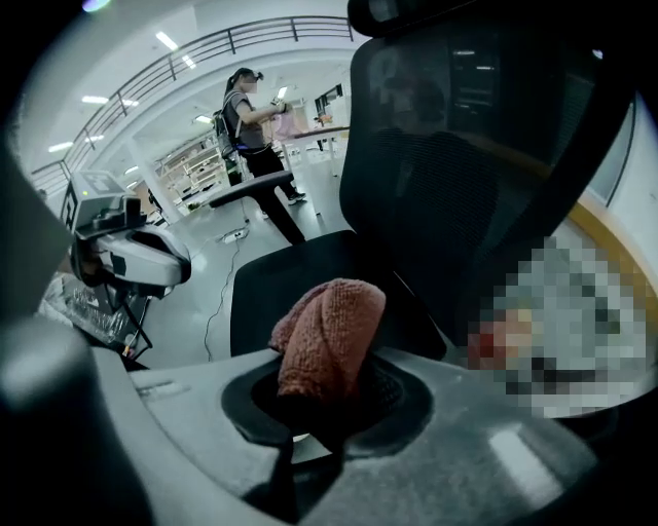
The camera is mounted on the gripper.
Relative to the camera, is the spot at pixel (270, 286) farther off than the spot at pixel (356, 135)?
yes
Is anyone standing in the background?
Yes, one person wearing a backpack is standing there.
how far behind the black office chair @ (463, 175), depth-wise, is the spot at pixel (357, 144)?
about 17.0 cm
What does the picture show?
A wide-angle view of a bright indoor space shows a cloth in front of an office chair, with a person standing near a table in the background and a curved railing above.
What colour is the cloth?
Reddish-brown
Say whether the spot at pixel (461, 201) is located less than 32 cm from the camera that shot this.
yes
So how far away from us is the spot at pixel (270, 318) in this picture?
about 36.7 cm
